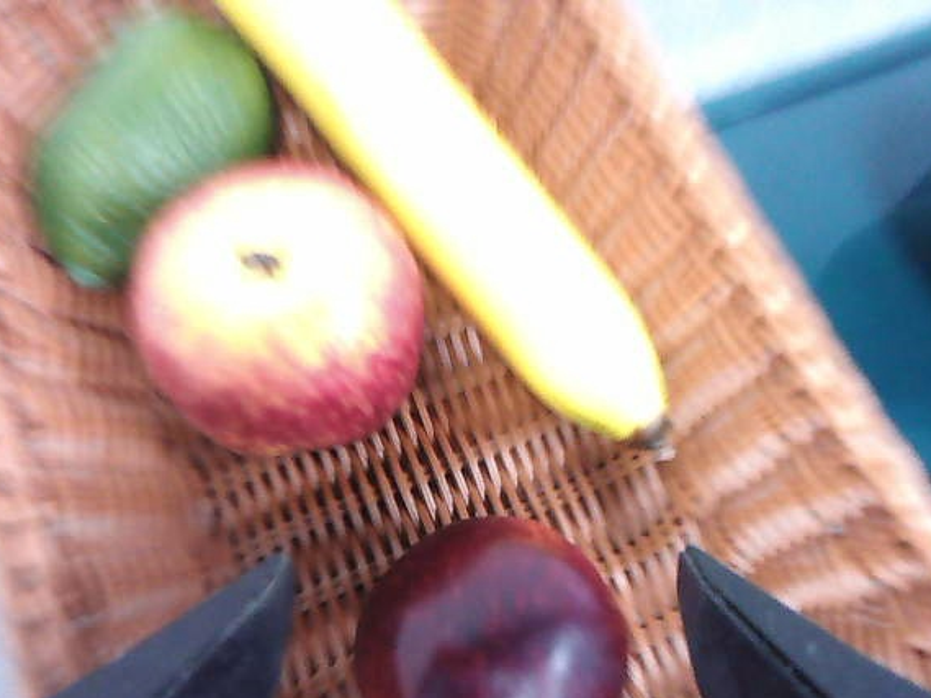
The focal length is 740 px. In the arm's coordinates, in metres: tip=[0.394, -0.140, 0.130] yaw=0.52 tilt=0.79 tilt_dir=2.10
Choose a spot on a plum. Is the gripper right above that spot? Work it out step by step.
Plum: at (493, 644)
Going straight down, the gripper lands at: (494, 602)
Offset right in the image ~ 0.000 m
Offset up in the image ~ -0.008 m
Image right, in the arm's axes = (cos(yaw), sin(yaw)) = (cos(0.52), sin(0.52)) = (0.868, 0.497)
Image up, in the arm's axes = (-sin(yaw), cos(yaw)) = (-0.497, 0.868)
Move = offset right * image right + offset up * image up = 0.000 * (0.868, 0.497) + (-0.008) * (-0.497, 0.868) = (0.004, -0.007) m
New position = tip + move = (0.394, -0.140) + (0.004, -0.007) = (0.398, -0.147) m
Length of the move = sqrt(0.004**2 + (-0.007)**2) = 0.008 m
Lined up (within 0.02 m)? 0.008 < 0.02, so yes
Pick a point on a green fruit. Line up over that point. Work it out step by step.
Green fruit: at (152, 136)
Going straight down, the gripper lands at: (494, 602)
Offset right in the image ~ -0.089 m
Offset up in the image ~ 0.120 m
Image right, in the arm's axes = (cos(yaw), sin(yaw)) = (cos(0.52), sin(0.52)) = (0.868, 0.497)
Image up, in the arm's axes = (-sin(yaw), cos(yaw)) = (-0.497, 0.868)
Move = offset right * image right + offset up * image up = -0.089 * (0.868, 0.497) + 0.120 * (-0.497, 0.868) = (-0.137, 0.060) m
New position = tip + move = (0.394, -0.140) + (-0.137, 0.060) = (0.257, -0.080) m
Length of the move = sqrt((-0.137)**2 + 0.060**2) = 0.150 m
Already lined up (within 0.02 m)? 0.150 >= 0.02, so no
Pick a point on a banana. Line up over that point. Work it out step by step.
Banana: at (452, 203)
Going straight down, the gripper lands at: (494, 602)
Offset right in the image ~ -0.011 m
Offset up in the image ~ 0.108 m
Image right, in the arm's axes = (cos(yaw), sin(yaw)) = (cos(0.52), sin(0.52)) = (0.868, 0.497)
Image up, in the arm's axes = (-sin(yaw), cos(yaw)) = (-0.497, 0.868)
Move = offset right * image right + offset up * image up = -0.011 * (0.868, 0.497) + 0.108 * (-0.497, 0.868) = (-0.063, 0.088) m
New position = tip + move = (0.394, -0.140) + (-0.063, 0.088) = (0.331, -0.052) m
Length of the move = sqrt((-0.063)**2 + 0.088**2) = 0.108 m
Already lined up (within 0.02 m)? 0.108 >= 0.02, so no
